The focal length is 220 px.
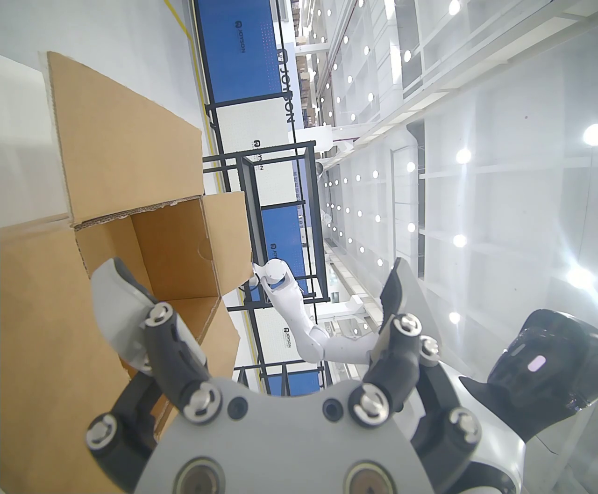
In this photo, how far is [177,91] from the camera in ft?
6.791

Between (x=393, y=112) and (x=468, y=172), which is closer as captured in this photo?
(x=468, y=172)

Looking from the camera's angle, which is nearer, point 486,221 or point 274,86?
point 274,86

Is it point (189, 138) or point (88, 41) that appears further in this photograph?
point (88, 41)

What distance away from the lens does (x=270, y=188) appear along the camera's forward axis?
3175 mm

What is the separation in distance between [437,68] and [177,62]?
4549 millimetres

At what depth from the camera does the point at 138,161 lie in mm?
227

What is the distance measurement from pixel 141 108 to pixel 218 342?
15.14 inches

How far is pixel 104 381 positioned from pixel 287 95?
343.5 centimetres

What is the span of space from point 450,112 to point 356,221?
3833mm

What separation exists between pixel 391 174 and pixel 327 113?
3.304 m

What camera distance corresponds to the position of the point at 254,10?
2.549 metres

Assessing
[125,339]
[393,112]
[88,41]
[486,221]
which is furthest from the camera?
[393,112]

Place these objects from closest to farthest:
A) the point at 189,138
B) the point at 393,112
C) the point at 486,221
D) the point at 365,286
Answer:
the point at 189,138
the point at 486,221
the point at 393,112
the point at 365,286

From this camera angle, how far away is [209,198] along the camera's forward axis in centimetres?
45.2

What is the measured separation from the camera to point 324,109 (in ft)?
23.611

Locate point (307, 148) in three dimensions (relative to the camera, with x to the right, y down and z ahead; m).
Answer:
(0.098, -0.463, 1.005)

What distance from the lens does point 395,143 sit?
17.857ft

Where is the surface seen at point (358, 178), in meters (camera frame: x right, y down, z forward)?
(2.300, -2.277, 7.033)

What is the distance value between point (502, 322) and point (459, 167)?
275.8 centimetres

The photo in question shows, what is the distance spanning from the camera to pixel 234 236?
52.4 cm

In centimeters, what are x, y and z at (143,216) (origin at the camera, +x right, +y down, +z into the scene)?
(-28.4, -6.9, 43.9)

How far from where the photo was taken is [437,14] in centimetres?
346.4
